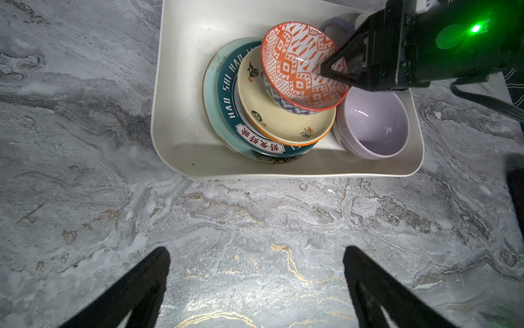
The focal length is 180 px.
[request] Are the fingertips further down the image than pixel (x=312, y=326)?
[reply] No.
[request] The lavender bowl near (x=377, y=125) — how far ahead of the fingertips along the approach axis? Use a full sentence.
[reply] For the fingertips to be even with the lavender bowl near (x=377, y=125), the arm must advance 0.24 meters.
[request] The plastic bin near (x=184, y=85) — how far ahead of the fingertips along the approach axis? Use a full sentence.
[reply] For the fingertips to be even with the plastic bin near (x=184, y=85), the arm must advance 0.23 meters.
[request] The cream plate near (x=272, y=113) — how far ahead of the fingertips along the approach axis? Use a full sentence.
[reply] For the fingertips to be even with the cream plate near (x=272, y=113), the arm must advance 0.19 meters.
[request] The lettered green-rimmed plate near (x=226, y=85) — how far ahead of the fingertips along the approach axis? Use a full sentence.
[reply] For the fingertips to be even with the lettered green-rimmed plate near (x=226, y=85), the arm must advance 0.21 meters.
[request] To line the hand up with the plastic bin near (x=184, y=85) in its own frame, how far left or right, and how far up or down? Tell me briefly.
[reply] Move 0.11 meters left and 0.05 meters up.
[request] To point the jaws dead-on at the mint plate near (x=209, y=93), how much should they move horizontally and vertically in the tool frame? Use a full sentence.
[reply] It's 0.06 meters left and 0.04 meters up in the gripper's frame.
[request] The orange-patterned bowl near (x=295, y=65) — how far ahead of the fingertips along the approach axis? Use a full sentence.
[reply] For the fingertips to be even with the orange-patterned bowl near (x=295, y=65), the arm must advance 0.23 meters.
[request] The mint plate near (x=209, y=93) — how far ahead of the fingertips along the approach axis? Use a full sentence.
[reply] For the fingertips to be even with the mint plate near (x=209, y=93), the arm must advance 0.20 meters.
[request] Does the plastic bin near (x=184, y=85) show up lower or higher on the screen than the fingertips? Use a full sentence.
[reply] In the shot, the plastic bin near (x=184, y=85) appears higher than the fingertips.
